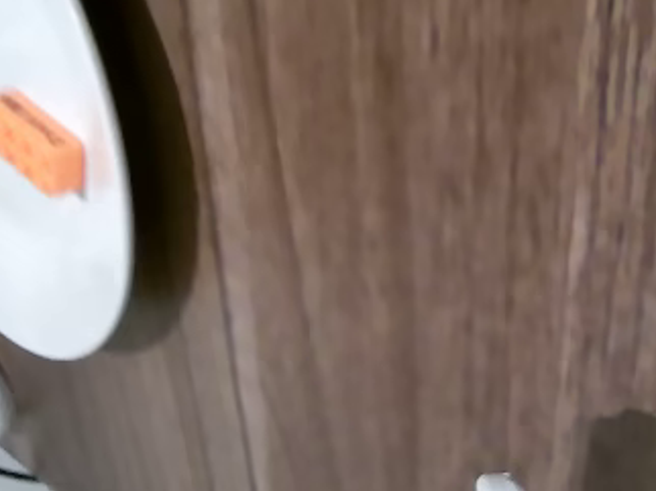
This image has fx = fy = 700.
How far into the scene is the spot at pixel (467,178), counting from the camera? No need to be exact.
14 cm.
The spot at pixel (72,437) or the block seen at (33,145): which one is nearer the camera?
The block seen at (33,145).
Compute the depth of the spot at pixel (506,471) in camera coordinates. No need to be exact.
16 cm.
